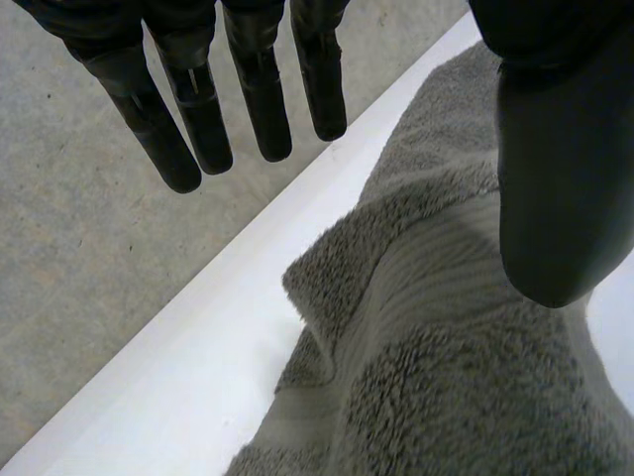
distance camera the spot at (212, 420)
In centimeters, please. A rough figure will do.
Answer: roughly 28 cm
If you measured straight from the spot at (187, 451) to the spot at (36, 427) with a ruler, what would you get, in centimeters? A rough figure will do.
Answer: roughly 43 cm
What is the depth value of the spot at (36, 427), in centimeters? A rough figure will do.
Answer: roughly 54 cm
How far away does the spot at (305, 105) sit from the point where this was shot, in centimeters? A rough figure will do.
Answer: roughly 70 cm
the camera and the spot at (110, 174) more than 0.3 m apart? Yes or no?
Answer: yes
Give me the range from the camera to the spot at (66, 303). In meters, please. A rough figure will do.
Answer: roughly 0.55 m
